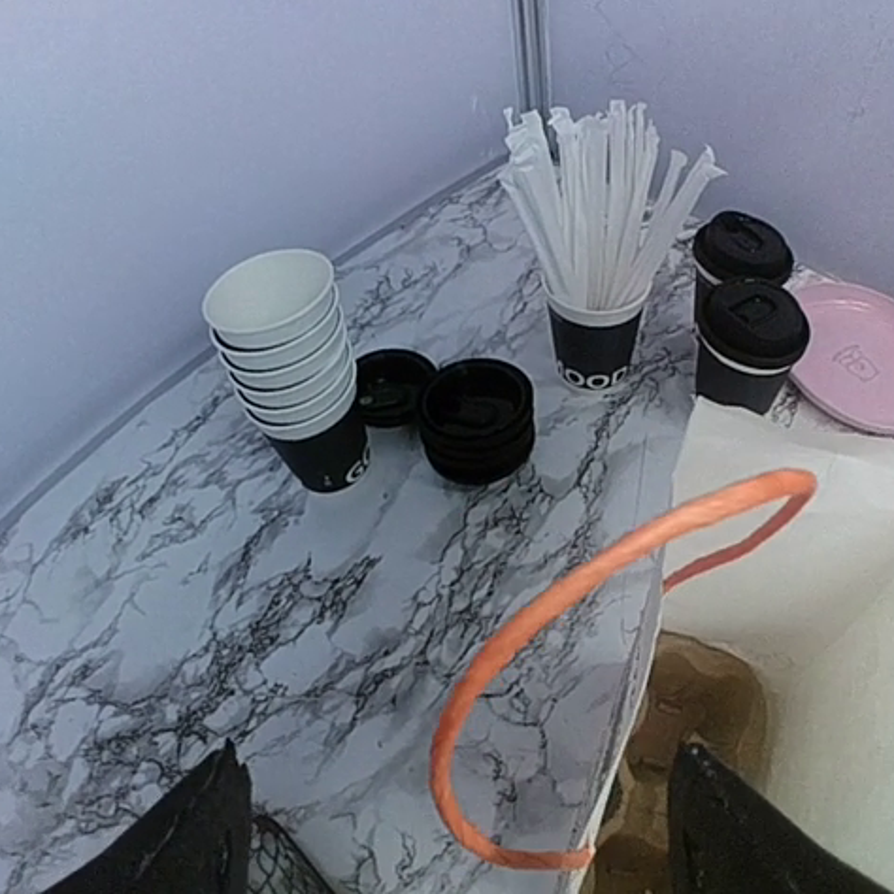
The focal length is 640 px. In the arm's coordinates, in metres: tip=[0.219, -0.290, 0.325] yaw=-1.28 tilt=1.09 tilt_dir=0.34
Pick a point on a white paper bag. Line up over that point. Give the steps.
White paper bag: at (877, 619)
Where the gripper would land: (507, 849)
Error right in the picture ≈ 0.185 m
Error up in the picture ≈ 0.074 m
Picture right, in the arm's axes = (cos(yaw), sin(yaw)) = (cos(-1.28), sin(-1.28)) = (0.287, -0.958)
Picture up, in the arm's axes = (-sin(yaw), cos(yaw)) = (0.958, 0.287)
Move = error right × picture right + error up × picture up = 0.185 × (0.287, -0.958) + 0.074 × (0.958, 0.287) = (0.124, -0.156) m
Target = tip + move = (0.219, -0.290) + (0.124, -0.156) = (0.343, -0.446) m
Distance to move = √(0.124² + (-0.156)²) = 0.199 m
Lined up before moving (within 0.02 m)? 0.199 ≥ 0.02, so no
